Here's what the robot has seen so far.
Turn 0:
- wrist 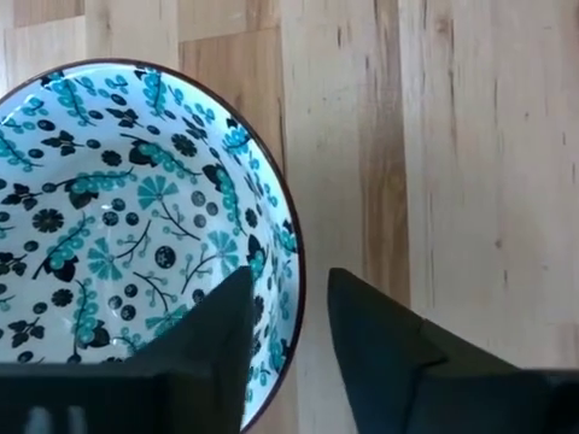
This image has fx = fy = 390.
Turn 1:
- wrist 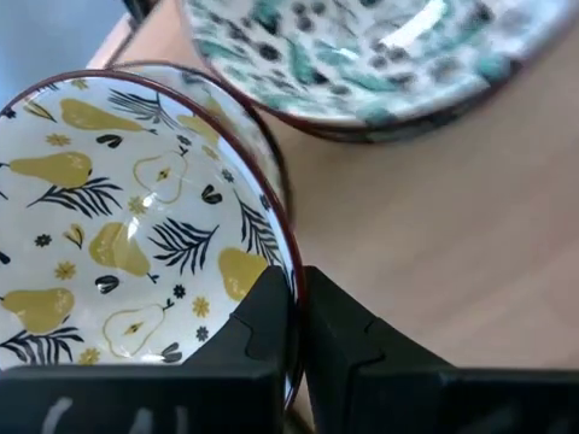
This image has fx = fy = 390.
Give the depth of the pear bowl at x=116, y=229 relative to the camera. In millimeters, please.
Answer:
147
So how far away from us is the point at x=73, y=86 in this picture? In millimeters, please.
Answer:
107
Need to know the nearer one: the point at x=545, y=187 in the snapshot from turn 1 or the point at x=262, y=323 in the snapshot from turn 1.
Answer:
point at x=262, y=323 in the snapshot from turn 1
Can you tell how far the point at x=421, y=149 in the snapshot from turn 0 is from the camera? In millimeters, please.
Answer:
143
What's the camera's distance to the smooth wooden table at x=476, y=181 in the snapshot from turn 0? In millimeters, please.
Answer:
140
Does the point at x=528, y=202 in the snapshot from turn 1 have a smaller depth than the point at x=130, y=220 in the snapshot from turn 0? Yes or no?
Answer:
No.
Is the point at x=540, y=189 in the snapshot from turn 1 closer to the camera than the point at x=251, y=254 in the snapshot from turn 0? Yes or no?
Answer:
No.
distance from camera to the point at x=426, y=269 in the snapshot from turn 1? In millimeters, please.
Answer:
243
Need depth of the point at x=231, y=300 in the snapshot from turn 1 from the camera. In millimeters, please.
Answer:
143
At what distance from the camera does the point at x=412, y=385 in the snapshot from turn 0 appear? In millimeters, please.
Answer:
63
